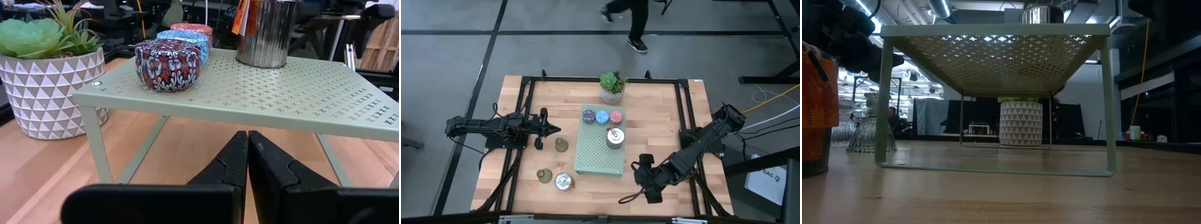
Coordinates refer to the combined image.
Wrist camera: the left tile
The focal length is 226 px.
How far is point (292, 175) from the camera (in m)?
0.063
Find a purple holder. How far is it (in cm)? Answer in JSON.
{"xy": [167, 65], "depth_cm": 18.4}
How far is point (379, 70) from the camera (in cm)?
86.3
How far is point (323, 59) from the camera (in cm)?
46.6
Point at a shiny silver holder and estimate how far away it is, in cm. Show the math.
Position in the image: (264, 30)
Edge pixels: (245, 27), (290, 35)
Size in pixels = √((290 − 245)² + (35 − 27)²) = 46 px
True size ≈ 6.0 cm
Depth = focal length × true size / size in pixels = 226 × 6.0 / 46 = 29.5 cm
